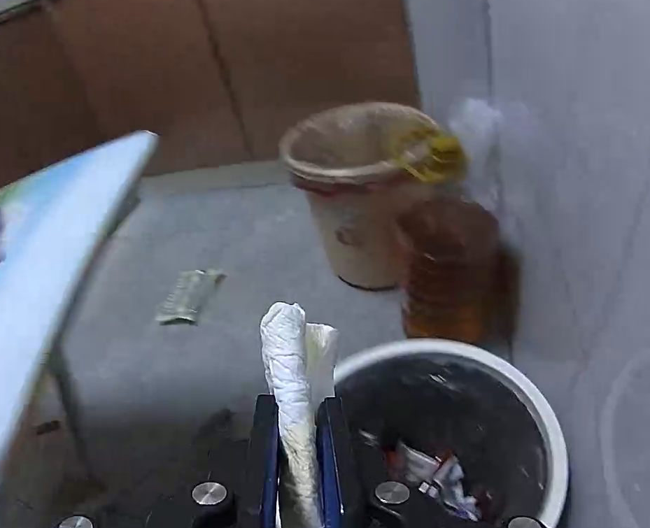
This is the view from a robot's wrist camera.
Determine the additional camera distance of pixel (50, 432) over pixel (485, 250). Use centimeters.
Estimated 14.3 cm.
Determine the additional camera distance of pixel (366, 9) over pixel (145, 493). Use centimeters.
Estimated 25.0 cm.
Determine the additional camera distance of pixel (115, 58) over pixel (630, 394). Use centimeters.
Estimated 75.6 cm.
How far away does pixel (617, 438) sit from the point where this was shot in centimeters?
22.4 cm, roughly.
